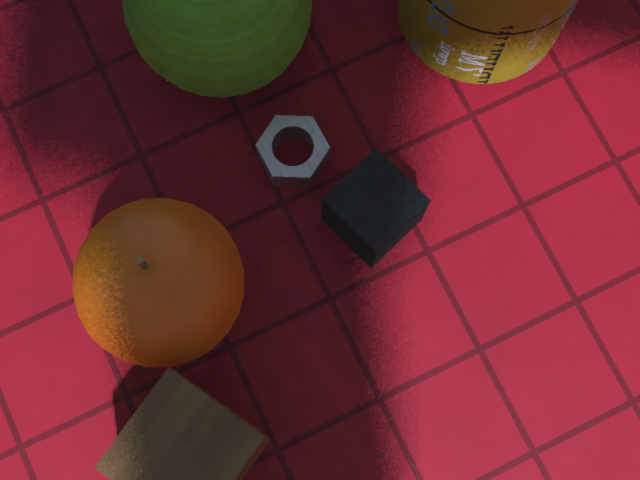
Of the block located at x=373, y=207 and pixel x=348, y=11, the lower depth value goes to the block located at x=373, y=207.
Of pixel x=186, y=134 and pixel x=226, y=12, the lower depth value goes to pixel x=226, y=12.
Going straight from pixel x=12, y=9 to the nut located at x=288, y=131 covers 0.13 m.
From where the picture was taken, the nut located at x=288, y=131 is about 0.35 m away.
